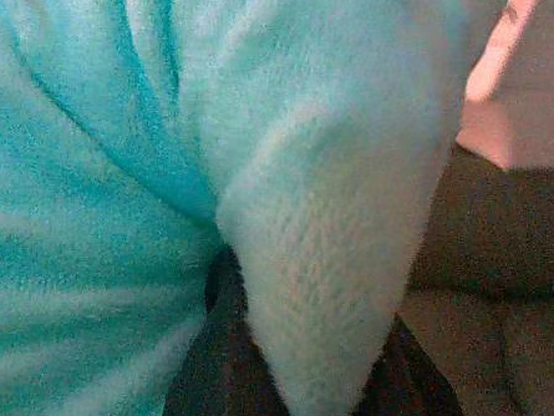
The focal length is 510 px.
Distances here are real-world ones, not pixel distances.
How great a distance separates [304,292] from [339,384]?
1.2cm

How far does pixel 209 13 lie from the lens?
0.240 feet

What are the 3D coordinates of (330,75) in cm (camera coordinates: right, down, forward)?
(0.6, -1.6, 6.2)

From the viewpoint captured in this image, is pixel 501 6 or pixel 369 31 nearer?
pixel 369 31

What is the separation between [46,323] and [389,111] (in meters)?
0.062

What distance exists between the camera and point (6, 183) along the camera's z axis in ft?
0.277

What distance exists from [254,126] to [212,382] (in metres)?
0.033

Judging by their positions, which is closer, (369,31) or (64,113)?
(369,31)

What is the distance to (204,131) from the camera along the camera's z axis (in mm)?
76

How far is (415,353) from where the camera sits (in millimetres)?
67

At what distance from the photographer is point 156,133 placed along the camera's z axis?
8.8cm

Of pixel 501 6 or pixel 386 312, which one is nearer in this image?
pixel 386 312

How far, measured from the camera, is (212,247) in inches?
3.74

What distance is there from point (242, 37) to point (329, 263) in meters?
0.032

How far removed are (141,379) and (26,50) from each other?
0.210 feet

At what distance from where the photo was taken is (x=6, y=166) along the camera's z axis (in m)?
0.085

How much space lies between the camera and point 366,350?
61 mm

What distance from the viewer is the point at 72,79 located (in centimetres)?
9.1

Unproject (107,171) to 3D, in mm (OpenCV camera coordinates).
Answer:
(-31, -7, 90)

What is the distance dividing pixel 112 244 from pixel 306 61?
47 mm

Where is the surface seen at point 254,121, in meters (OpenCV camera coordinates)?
(-0.003, -0.011, 0.066)
